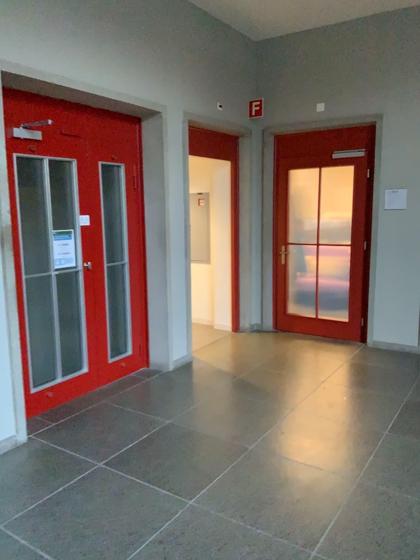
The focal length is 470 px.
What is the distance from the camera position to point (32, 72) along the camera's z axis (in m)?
3.03

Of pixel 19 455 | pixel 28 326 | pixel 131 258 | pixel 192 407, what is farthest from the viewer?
pixel 131 258

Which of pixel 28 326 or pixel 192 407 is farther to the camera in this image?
pixel 192 407

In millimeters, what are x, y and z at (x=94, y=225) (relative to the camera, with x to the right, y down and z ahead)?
(-969, -409, 3926)

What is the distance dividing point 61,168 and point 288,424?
2570 millimetres

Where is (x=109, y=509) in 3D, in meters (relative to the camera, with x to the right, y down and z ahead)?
(-0.52, 1.23, 2.42)

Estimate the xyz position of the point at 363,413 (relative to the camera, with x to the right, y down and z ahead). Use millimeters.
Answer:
(1160, 1052, 3512)

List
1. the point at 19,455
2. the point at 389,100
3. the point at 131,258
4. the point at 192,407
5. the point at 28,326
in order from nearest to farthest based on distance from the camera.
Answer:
the point at 19,455 → the point at 28,326 → the point at 192,407 → the point at 131,258 → the point at 389,100

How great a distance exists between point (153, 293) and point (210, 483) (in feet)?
6.96

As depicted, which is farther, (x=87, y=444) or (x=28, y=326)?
(x=28, y=326)

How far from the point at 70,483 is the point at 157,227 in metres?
2.38

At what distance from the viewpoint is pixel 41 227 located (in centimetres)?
350

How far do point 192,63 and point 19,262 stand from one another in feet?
8.76

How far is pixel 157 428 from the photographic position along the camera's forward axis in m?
3.29

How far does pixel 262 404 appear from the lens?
3.69 metres

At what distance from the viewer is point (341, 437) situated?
315cm

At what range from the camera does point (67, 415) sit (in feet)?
11.5

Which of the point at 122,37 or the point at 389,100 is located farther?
the point at 389,100

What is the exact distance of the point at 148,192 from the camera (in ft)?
14.0

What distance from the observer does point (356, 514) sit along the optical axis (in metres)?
2.38

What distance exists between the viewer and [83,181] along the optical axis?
379cm

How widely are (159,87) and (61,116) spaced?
1007 mm

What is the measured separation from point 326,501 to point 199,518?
0.68 metres
